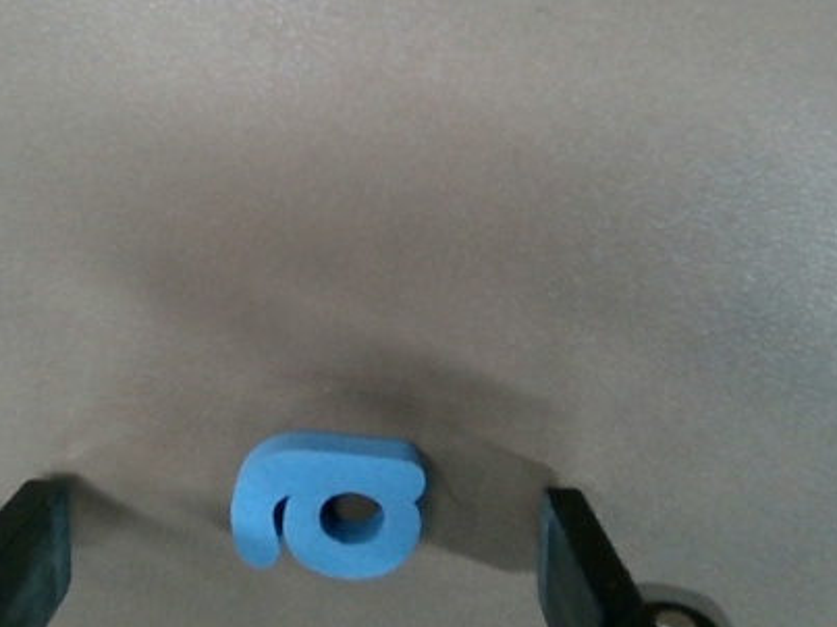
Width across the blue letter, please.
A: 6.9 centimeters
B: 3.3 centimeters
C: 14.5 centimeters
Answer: B
